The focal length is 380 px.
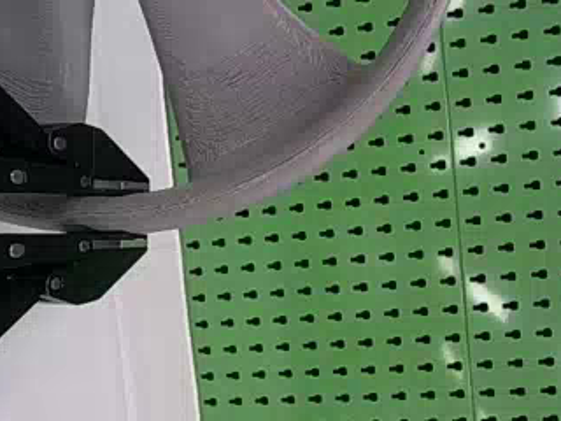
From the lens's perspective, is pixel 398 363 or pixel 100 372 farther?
pixel 398 363

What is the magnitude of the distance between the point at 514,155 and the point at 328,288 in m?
0.39

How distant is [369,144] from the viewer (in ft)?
2.13

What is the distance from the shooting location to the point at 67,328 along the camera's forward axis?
1.397 ft

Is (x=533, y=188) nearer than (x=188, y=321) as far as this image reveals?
Yes

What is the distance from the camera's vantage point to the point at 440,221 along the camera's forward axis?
2.079 ft

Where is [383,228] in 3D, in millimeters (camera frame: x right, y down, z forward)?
(180, 32, 655)

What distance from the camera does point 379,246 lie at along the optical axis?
0.65 m

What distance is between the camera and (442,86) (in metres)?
0.62

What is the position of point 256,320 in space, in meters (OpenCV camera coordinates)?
(-0.043, 0.202, 0.697)

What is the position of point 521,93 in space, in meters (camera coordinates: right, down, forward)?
(0.399, -0.193, 0.603)

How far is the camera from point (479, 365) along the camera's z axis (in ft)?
2.05

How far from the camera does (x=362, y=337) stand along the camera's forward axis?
660mm

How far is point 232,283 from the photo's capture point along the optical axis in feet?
2.29

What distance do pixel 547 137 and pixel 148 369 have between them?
0.73 m

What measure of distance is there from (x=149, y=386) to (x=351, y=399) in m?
0.34

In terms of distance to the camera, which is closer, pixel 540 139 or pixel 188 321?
pixel 540 139

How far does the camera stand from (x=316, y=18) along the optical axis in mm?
659

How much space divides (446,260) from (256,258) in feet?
1.08

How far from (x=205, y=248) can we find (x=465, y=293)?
0.47 metres

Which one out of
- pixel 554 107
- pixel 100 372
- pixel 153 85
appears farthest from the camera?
pixel 153 85

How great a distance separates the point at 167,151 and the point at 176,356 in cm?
36.3

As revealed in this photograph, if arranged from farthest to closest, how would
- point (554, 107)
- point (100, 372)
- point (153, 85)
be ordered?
point (153, 85), point (554, 107), point (100, 372)
